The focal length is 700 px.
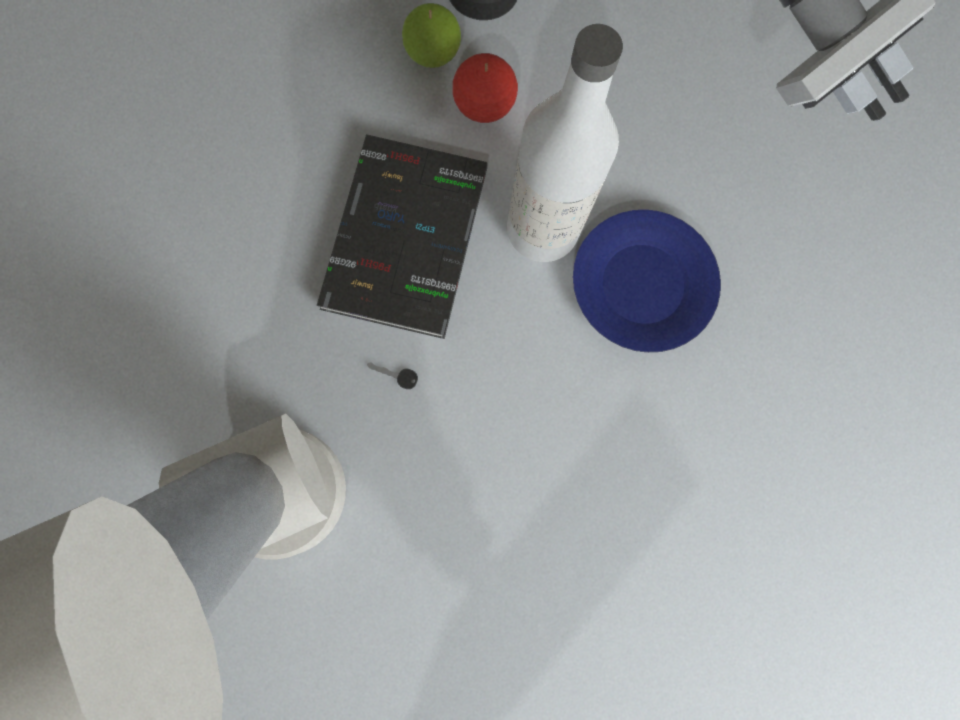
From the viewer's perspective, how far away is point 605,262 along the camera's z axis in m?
0.72

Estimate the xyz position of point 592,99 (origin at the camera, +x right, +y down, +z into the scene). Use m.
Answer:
(0.075, -0.174, 0.467)

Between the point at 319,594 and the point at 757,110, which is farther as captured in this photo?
the point at 757,110

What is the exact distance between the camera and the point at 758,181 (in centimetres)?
74.5

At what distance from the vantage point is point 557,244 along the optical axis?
26.49 inches

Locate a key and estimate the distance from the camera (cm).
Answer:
[401, 376], 69.1 cm

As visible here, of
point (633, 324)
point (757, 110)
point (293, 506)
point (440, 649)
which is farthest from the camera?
point (757, 110)

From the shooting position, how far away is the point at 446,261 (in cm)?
70.2

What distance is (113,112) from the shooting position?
0.74 m

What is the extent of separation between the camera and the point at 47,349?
27.19 inches

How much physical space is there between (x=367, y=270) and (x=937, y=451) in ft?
1.96

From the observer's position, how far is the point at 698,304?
705 mm

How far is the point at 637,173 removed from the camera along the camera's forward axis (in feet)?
2.44

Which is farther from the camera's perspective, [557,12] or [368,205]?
[557,12]

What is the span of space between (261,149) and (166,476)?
37.4 centimetres

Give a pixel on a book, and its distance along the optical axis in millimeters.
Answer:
(403, 236), 705 millimeters

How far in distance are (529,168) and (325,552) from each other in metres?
0.40

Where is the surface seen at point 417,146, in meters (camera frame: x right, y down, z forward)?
(-0.065, -0.222, 0.724)

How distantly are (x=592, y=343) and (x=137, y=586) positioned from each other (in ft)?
1.78
